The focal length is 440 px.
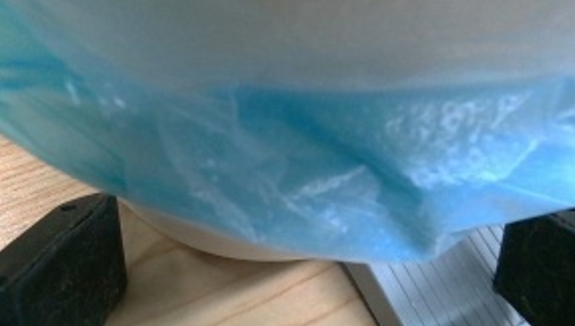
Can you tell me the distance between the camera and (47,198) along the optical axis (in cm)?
10.5

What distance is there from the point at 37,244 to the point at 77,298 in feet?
0.037

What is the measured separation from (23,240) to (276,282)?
0.056 meters

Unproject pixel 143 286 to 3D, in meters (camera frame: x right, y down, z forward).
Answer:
(-0.033, 0.029, 0.098)

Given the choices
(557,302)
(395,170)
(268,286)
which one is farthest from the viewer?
(268,286)

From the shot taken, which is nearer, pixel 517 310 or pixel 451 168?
pixel 451 168

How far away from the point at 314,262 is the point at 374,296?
0.66 inches

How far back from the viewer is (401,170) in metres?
0.044

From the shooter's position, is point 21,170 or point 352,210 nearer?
point 352,210

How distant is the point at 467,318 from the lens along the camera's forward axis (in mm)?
96

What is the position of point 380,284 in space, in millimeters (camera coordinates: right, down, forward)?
(21, 28, 99)

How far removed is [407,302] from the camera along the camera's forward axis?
0.323ft

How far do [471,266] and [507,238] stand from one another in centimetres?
1.1

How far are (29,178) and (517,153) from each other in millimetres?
108

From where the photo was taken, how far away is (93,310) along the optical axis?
74 millimetres

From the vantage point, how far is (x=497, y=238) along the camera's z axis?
0.330 ft

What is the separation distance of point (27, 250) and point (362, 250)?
2.00 inches

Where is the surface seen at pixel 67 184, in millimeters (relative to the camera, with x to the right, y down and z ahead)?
(-55, 5, 106)

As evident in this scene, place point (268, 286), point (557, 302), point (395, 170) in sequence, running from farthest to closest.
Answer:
point (268, 286) > point (557, 302) > point (395, 170)

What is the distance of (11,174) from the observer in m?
0.107

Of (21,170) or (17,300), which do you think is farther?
(21,170)

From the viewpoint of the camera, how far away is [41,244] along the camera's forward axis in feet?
0.214

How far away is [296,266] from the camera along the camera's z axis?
0.351 ft
